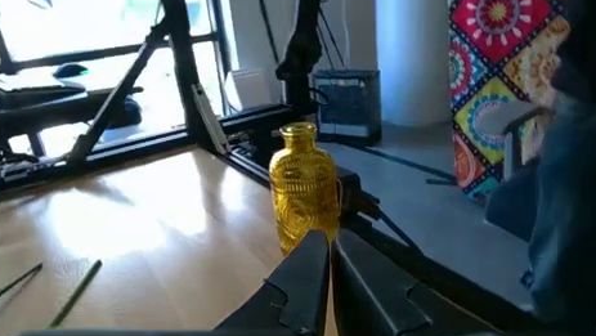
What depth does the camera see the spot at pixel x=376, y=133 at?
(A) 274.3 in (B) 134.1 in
(B)
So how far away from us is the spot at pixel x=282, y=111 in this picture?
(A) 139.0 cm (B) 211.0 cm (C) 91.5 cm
(C)
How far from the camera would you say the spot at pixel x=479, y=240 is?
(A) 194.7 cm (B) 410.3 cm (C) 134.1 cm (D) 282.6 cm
(A)
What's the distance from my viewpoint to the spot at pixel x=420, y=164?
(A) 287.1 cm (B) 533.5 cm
(A)
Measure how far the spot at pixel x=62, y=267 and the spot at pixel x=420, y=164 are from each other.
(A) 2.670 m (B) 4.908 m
(A)
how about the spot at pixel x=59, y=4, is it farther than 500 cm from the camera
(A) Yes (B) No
(B)
